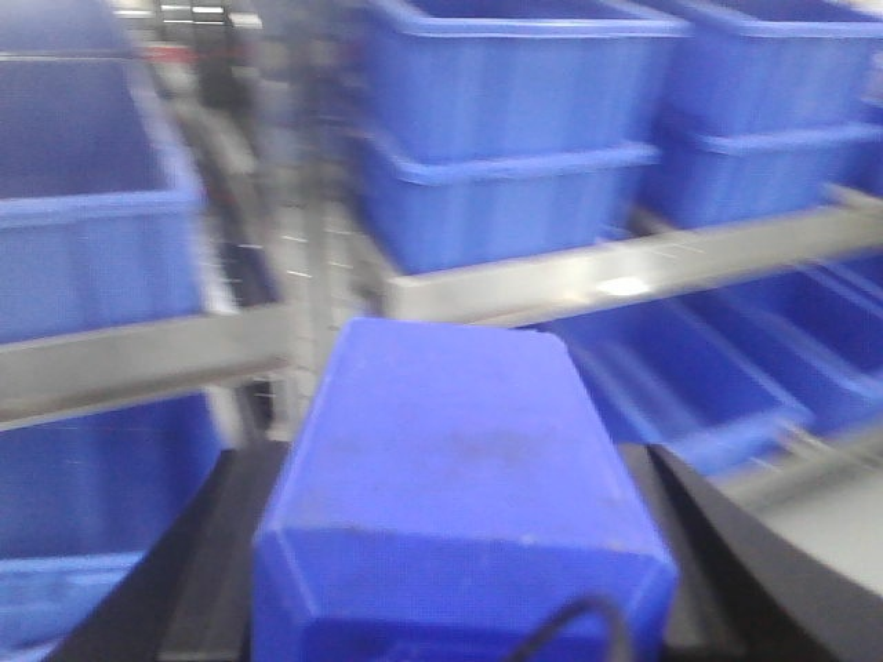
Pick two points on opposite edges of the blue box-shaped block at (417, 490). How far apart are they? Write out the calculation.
Actual size ≈ 4.2 cm
Edge pixels: (275, 490), (635, 490)
Apparent size = 635 - 275 = 360 px
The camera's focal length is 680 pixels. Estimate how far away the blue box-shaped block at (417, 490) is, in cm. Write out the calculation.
Distance from the camera = focal length · actual size / apparent size = 680 · 4.2 / 360 = 7.9 cm
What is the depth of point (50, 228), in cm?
64.8
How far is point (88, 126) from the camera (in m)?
1.023
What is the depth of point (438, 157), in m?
0.807
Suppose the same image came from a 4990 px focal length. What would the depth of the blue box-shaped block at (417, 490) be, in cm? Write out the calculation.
Distance from the camera = focal length · actual size / apparent size = 4990 · 4.2 / 360 = 58.2 cm
